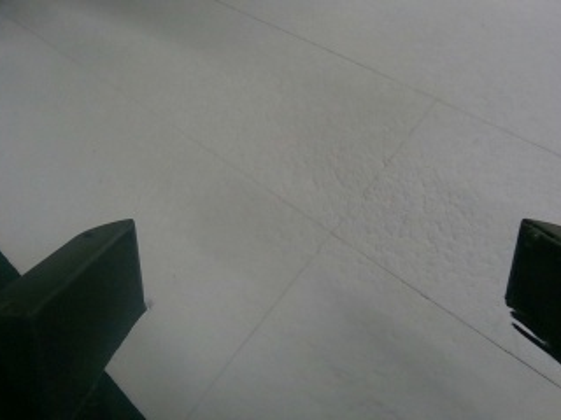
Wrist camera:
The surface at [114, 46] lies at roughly 257 millimeters from the camera.
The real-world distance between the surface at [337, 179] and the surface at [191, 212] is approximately 75 millimeters.
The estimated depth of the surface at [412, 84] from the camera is 204 millimeters.
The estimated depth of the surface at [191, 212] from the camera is 193 millimeters.
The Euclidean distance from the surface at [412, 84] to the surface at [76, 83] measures 208 millimeters.
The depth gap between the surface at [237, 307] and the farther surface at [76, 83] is 78 millimeters.
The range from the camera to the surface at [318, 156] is 195 millimeters.
